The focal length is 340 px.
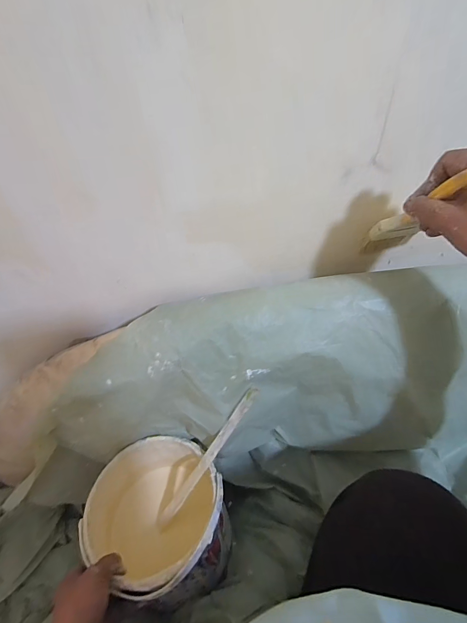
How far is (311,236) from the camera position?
0.424 metres

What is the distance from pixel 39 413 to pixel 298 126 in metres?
0.467

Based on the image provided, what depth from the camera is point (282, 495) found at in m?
0.560

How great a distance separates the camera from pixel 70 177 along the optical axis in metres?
0.350

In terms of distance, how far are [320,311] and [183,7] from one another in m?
0.300

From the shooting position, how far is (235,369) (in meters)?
0.417

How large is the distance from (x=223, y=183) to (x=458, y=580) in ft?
1.510

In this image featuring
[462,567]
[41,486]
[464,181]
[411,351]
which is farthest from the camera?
[41,486]

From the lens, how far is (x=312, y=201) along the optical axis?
0.387 m

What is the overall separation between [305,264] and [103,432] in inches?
14.51

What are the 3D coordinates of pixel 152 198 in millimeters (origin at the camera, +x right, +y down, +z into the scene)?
(-89, -124, 372)

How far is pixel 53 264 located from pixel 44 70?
20.8 centimetres

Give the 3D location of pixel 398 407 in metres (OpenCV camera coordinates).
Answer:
(0.229, 0.133, 0.471)

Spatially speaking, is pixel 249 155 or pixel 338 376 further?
pixel 338 376

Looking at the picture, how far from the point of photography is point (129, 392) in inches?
17.17

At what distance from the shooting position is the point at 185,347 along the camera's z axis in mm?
401

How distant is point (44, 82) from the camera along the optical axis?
11.33 inches

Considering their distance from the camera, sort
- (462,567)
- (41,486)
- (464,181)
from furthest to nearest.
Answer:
(41,486)
(462,567)
(464,181)

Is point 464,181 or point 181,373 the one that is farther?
point 181,373

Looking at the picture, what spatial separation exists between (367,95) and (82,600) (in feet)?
1.826

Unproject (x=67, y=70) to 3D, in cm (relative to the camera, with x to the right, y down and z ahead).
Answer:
(-13.9, -20.1, 28.3)

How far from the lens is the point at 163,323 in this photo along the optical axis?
412 millimetres

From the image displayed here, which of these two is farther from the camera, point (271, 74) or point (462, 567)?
point (462, 567)
